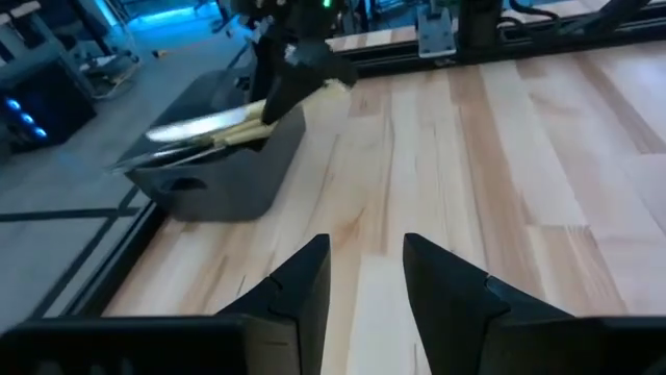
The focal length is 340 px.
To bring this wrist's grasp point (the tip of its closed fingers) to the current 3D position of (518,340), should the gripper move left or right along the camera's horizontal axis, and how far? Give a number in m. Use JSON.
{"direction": "right", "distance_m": 0.017}

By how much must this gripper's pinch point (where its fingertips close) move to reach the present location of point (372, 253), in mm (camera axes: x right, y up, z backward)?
(20, -33, -172)

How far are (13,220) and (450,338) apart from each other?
275.4 centimetres

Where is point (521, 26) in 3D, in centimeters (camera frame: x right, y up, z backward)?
(26.4, 23.3, -47.5)

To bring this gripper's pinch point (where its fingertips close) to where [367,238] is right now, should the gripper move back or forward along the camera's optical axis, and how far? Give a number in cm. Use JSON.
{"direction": "forward", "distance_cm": 18.5}

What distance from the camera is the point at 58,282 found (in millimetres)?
1538

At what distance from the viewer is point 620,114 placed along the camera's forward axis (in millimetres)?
337

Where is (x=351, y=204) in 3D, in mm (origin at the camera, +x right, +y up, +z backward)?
(15, -13, -327)

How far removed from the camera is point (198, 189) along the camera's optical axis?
12.34 inches

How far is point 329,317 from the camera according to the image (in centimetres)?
24.9

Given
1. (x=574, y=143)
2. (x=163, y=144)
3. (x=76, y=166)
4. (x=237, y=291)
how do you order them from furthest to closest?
(x=76, y=166) → (x=163, y=144) → (x=574, y=143) → (x=237, y=291)

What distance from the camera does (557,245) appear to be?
0.821 feet

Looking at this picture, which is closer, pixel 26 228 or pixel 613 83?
pixel 613 83

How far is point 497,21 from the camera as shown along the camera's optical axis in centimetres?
44.3

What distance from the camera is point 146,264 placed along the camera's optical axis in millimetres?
330

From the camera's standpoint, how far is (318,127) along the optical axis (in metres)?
0.440

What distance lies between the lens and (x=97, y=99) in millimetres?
3056

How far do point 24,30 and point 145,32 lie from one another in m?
1.523

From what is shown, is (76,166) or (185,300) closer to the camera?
(185,300)

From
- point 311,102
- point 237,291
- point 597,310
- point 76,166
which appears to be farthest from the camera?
point 76,166

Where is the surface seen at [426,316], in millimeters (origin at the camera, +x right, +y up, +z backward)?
(23, -32, -87)

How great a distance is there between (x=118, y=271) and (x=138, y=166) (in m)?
0.102

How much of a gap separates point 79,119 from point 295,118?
3.160 meters

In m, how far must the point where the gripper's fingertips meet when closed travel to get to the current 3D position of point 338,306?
0.160

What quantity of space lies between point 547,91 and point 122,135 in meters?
2.803

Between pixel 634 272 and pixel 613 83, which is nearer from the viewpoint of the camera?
pixel 634 272

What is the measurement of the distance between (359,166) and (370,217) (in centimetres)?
7.5
